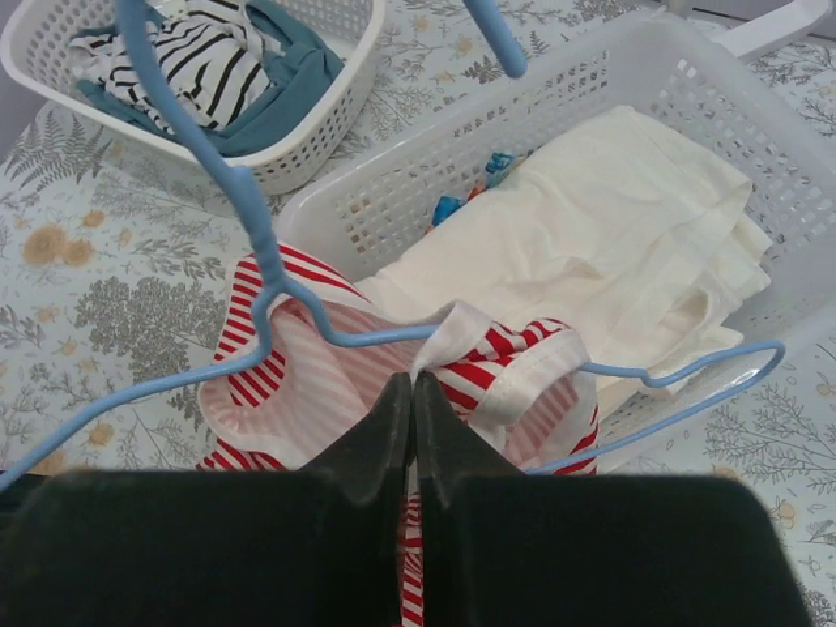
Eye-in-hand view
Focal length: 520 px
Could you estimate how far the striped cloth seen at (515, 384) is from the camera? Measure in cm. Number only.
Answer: 14.3
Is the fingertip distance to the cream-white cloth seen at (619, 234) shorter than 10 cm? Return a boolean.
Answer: false
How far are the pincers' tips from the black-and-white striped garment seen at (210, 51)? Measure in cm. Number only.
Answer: 41.8
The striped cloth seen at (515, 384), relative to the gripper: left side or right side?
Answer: right
